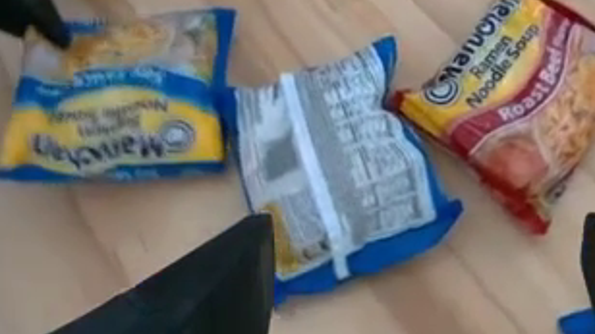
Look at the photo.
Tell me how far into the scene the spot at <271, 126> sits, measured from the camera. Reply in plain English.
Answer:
From where the picture was taken, the spot at <271, 126> is about 36.4 centimetres away.
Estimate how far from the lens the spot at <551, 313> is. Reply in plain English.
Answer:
The estimated depth of the spot at <551, 313> from the camera is 32.7 centimetres.
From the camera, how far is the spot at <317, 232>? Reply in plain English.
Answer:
The spot at <317, 232> has a depth from the camera of 33.2 centimetres.
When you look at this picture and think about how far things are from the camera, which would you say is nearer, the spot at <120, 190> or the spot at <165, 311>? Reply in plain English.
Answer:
Weighing the spot at <120, 190> against the spot at <165, 311> for camera distance, the nearer is the spot at <165, 311>.
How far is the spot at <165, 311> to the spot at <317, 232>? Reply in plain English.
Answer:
The straight-line distance between the spot at <165, 311> and the spot at <317, 232> is 26.2 centimetres.
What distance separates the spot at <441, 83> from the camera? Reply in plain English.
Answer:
The camera is separated from the spot at <441, 83> by 36.1 centimetres.
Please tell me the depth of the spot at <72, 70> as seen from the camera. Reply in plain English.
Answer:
Relative to the camera, the spot at <72, 70> sits at a depth of 39.6 centimetres.
